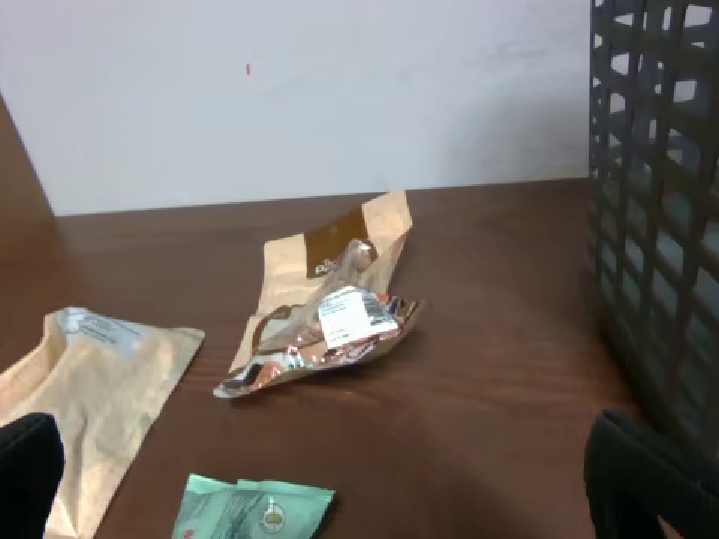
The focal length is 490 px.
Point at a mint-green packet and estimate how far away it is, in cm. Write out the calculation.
Pixel: (250, 509)
Endpoints: (181, 506), (327, 506)
Size in the image = 327 - 181 = 146 px
Actual size ≈ 7.5 cm
Distance = focal length · actual size / size in the image = 490 · 7.5 / 146 = 25.2 cm
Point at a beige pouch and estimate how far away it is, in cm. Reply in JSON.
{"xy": [98, 376], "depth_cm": 34.8}
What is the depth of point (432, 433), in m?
0.298
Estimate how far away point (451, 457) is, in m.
0.281
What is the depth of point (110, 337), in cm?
36.8
